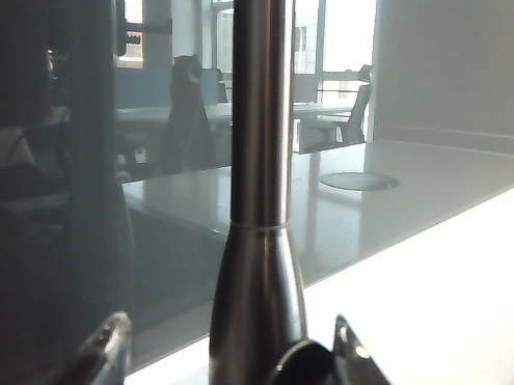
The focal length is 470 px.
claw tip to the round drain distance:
31.1 centimetres
